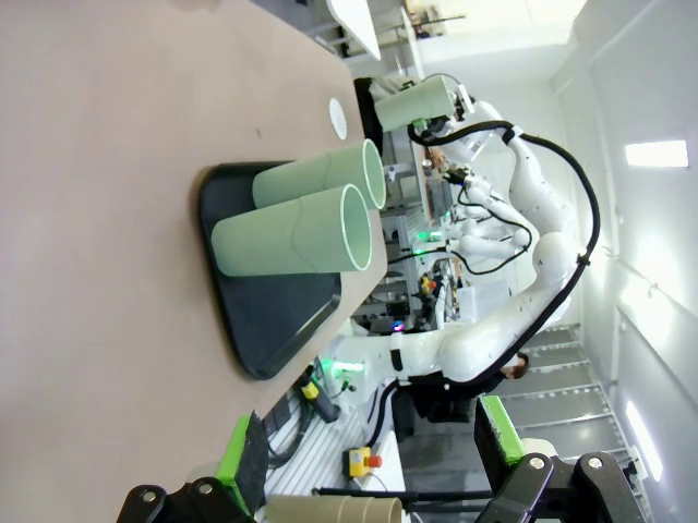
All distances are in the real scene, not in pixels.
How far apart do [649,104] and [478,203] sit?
1.937 metres

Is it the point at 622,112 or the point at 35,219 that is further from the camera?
the point at 622,112

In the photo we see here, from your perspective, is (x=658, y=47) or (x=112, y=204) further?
(x=658, y=47)

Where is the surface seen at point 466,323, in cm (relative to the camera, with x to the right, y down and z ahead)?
(73.7, 34.9, 241.4)

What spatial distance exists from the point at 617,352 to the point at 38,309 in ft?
15.327

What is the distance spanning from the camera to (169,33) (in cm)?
36.0

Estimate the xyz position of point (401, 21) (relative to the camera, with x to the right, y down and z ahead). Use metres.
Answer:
(0.514, -2.399, 3.328)

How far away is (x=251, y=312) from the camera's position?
470 mm

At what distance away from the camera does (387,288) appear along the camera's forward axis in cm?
267.3

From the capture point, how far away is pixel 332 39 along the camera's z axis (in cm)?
326.0

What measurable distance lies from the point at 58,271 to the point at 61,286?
11mm

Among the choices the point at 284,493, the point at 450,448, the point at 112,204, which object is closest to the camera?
the point at 112,204

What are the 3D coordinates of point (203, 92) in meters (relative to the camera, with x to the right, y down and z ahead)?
(-0.173, -0.208, 0.418)

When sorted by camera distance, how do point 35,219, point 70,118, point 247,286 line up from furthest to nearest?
point 247,286, point 70,118, point 35,219

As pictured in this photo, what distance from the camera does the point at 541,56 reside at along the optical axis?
3610 millimetres

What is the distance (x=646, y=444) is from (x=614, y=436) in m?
0.419

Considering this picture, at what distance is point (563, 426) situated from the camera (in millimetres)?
3433

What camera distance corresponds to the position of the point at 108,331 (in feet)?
0.908

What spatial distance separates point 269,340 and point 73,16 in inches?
17.19

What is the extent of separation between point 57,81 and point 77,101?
2.8 centimetres

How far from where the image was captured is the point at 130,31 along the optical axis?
11.95 inches

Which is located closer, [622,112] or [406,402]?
[406,402]

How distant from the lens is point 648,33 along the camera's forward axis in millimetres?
2073
